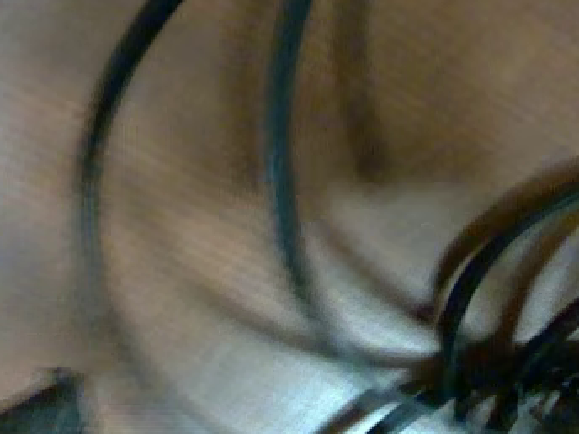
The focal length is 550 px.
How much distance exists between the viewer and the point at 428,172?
91 mm

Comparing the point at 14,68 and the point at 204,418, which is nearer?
the point at 14,68

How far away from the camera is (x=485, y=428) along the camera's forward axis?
0.343 ft

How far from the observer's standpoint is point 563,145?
0.293 feet

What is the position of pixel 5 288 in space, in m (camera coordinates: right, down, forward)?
(-0.050, 0.013, 0.100)

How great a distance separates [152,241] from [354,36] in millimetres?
48

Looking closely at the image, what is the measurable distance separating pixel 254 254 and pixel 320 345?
0.072 ft

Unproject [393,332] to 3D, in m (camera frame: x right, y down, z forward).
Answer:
(0.019, 0.021, 0.100)

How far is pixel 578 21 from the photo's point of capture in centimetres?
8.3

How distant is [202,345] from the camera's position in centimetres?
10.3

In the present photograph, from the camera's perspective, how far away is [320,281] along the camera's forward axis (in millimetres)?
98

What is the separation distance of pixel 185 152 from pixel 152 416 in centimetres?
5.3

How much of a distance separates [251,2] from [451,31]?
0.103 ft

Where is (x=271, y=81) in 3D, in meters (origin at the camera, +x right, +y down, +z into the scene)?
(-0.003, -0.022, 0.087)

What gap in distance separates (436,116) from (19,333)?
3.30 inches

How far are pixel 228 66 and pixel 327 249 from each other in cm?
3.5

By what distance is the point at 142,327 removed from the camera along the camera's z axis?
102 mm

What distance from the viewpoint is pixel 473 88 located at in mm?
87

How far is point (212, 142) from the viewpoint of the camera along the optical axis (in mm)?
91

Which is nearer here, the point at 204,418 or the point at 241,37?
the point at 241,37
